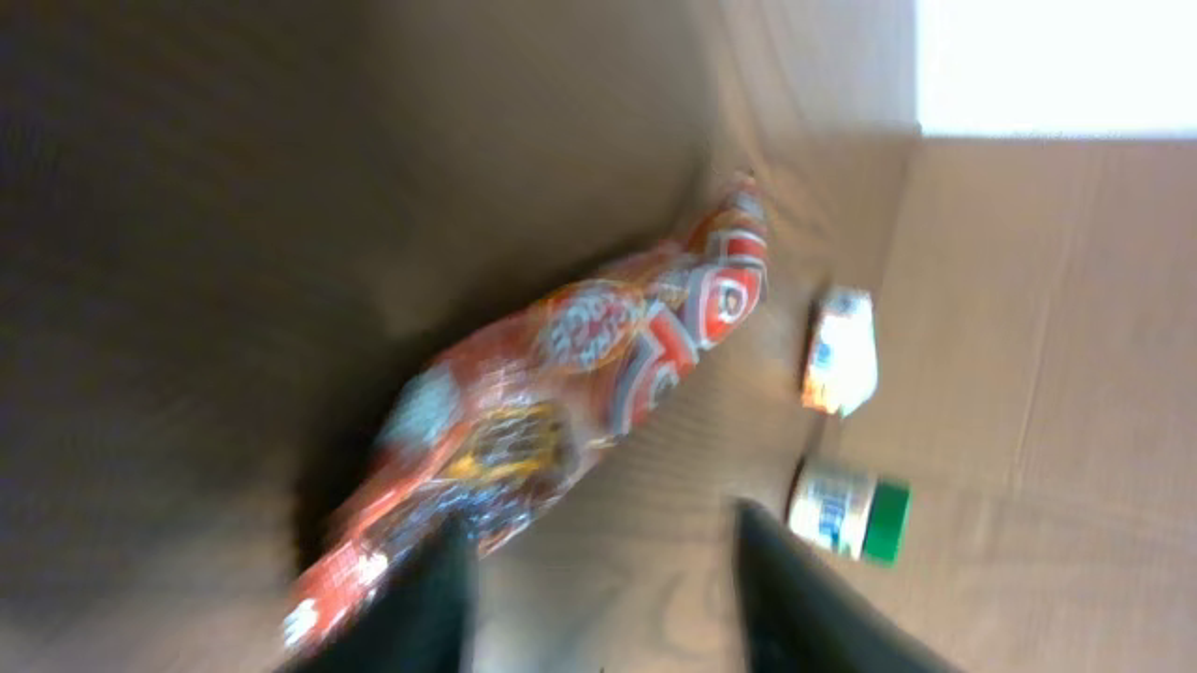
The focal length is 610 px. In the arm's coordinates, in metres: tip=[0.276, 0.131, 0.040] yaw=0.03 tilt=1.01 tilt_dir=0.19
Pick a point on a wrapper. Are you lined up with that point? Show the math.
Wrapper: pixel (545, 400)
Where the gripper would land if lowered straight down: (447, 496)
Error right in the picture ≈ 0.025 m
Error up in the picture ≈ 0.010 m
Picture right, in the arm's axes = (cos(yaw), sin(yaw)) = (cos(0.03), sin(0.03)) = (1.000, 0.030)
Picture up, in the arm's axes = (-sin(yaw), cos(yaw)) = (-0.030, 1.000)
Move = error right × picture right + error up × picture up = 0.025 × (1.000, 0.030) + 0.010 × (-0.030, 1.000) = (0.025, 0.011) m
Goal = tip + move = (0.276, 0.131) + (0.025, 0.011) = (0.301, 0.142) m
Distance to move = √(0.025² + 0.011²) = 0.027 m
Lined up (within 0.02 m)? 0.027 ≥ 0.02, so no
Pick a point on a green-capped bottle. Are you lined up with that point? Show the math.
Green-capped bottle: pixel (846, 509)
Where the gripper would land if lowered straight down: (447, 496)
Error right in the picture ≈ 0.388 m
Error up in the picture ≈ -0.209 m
Picture right, in the arm's axes = (cos(yaw), sin(yaw)) = (cos(0.03), sin(0.03)) = (1.000, 0.030)
Picture up, in the arm's axes = (-sin(yaw), cos(yaw)) = (-0.030, 1.000)
Move = error right × picture right + error up × picture up = 0.388 × (1.000, 0.030) + (-0.209) × (-0.030, 1.000) = (0.394, -0.197) m
Goal = tip + move = (0.276, 0.131) + (0.394, -0.197) = (0.670, -0.066) m
Distance to move = √(0.394² + (-0.197)²) = 0.441 m
Lined up (within 0.02 m)? 0.441 ≥ 0.02, so no
